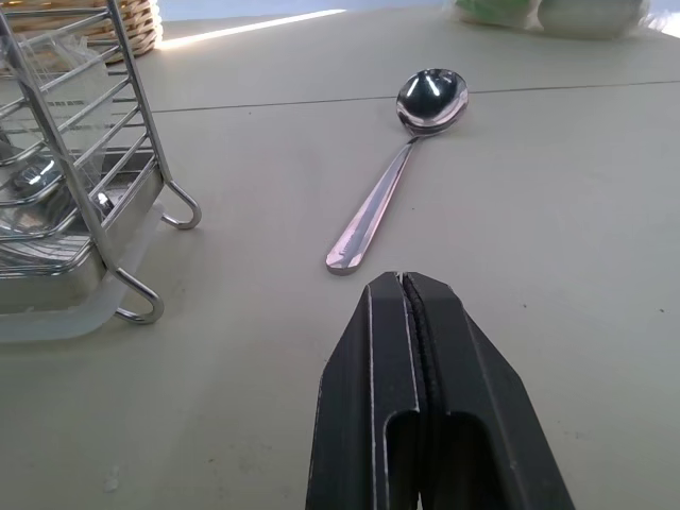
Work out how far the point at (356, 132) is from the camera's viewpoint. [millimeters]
255mm.
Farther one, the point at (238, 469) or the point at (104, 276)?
The point at (104, 276).
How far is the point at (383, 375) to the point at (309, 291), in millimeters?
90mm.
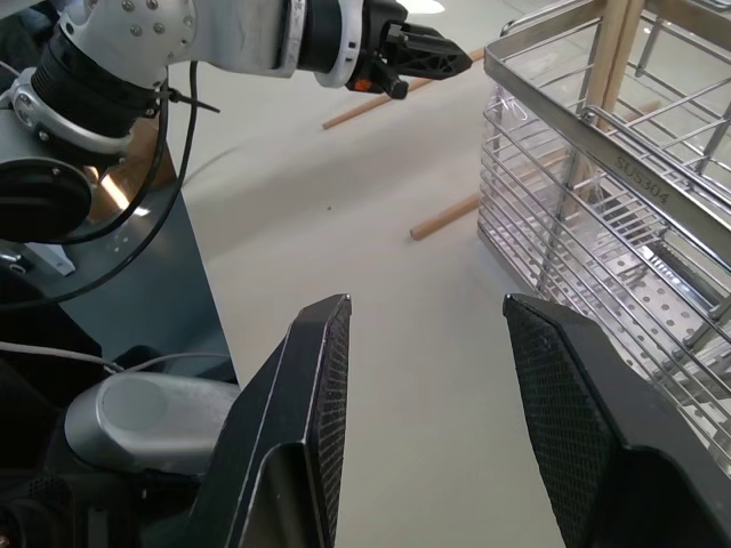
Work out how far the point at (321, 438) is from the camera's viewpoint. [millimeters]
64mm.
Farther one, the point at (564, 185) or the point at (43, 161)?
The point at (43, 161).
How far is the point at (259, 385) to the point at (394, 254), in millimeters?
259mm.
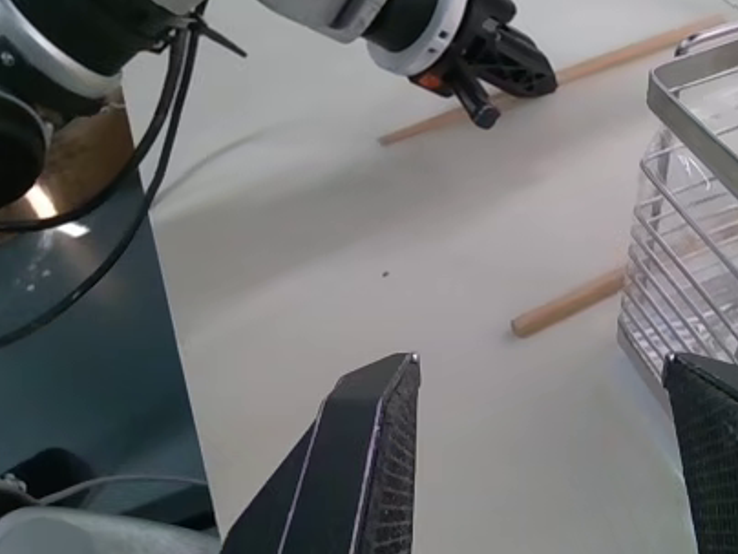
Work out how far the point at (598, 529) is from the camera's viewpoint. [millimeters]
259mm.
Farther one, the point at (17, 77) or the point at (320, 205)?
The point at (320, 205).
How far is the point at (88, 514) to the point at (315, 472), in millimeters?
440mm.
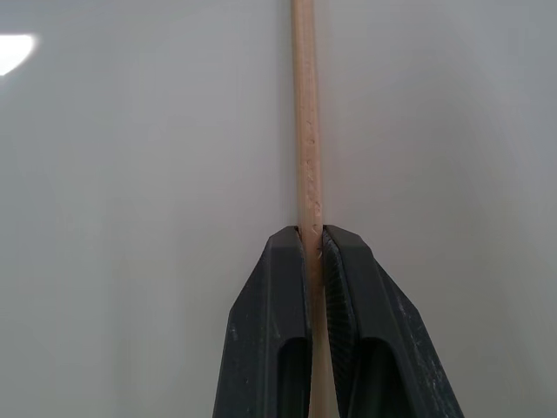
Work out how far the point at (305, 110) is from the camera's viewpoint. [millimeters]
103mm.
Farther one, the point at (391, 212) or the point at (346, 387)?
The point at (391, 212).
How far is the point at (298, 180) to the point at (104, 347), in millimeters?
77mm.
